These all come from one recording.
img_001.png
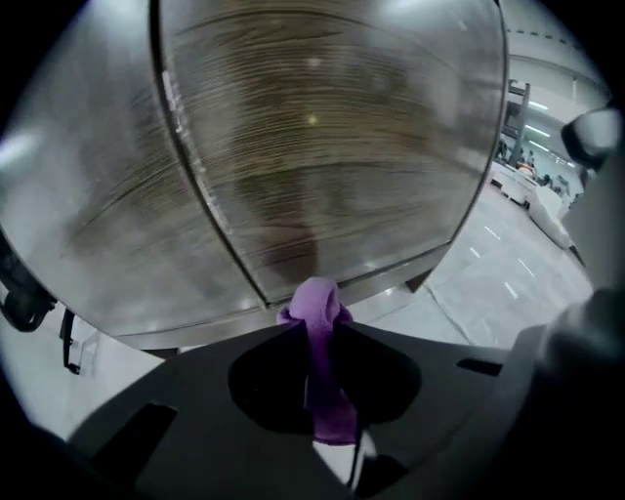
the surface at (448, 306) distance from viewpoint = 46.4 cm
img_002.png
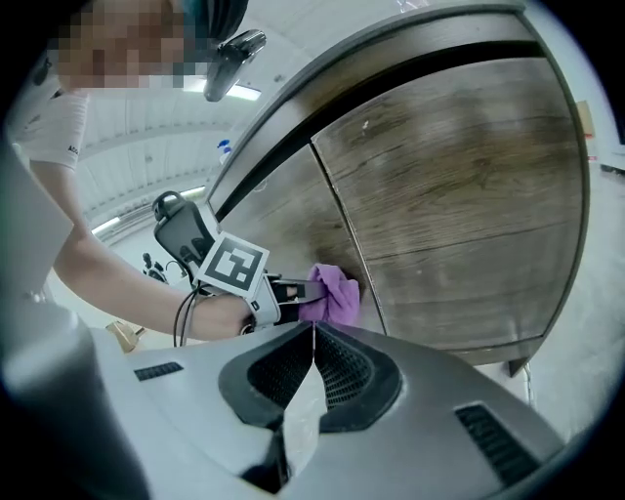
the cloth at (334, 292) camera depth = 23.7 cm
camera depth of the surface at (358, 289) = 24.6 cm
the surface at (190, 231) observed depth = 82.8 cm
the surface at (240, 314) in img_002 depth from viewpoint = 15.6 cm
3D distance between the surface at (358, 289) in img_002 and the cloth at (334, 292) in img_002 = 4.5 cm
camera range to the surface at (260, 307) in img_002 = 15.3 cm
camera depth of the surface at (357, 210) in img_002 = 19.7 cm
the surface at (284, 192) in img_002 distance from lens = 24.2 cm
